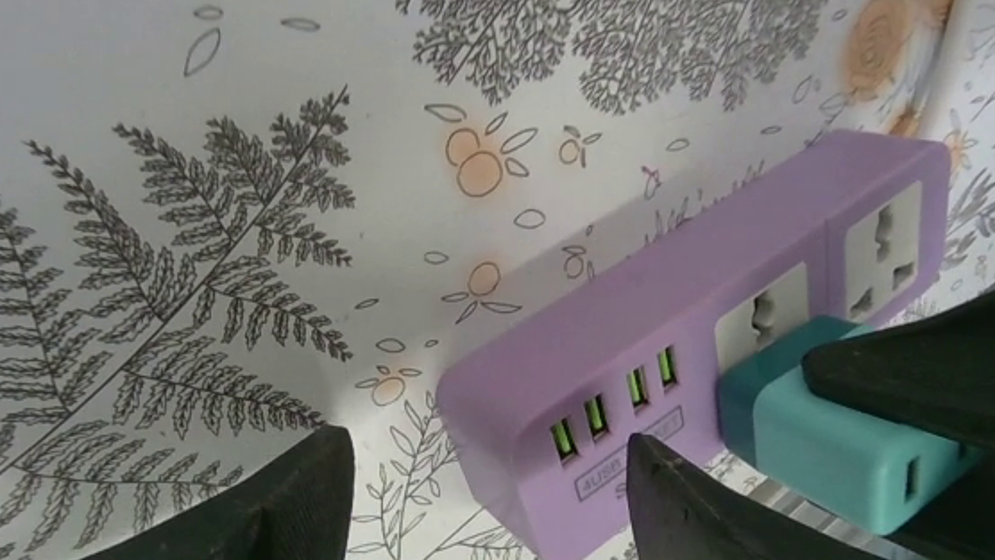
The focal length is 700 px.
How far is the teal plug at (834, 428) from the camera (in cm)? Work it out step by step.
True size ~ 5.0 cm
Endpoints: (762, 349), (913, 514)
Size in the image = sqrt((913 - 762)**2 + (514 - 349)**2) = 224 px
Depth = focal length * true size / size in the image = 700 * 5.0 / 224 = 15.6 cm
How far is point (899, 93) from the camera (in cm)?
22.3
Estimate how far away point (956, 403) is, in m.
0.133
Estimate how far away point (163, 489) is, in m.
0.141
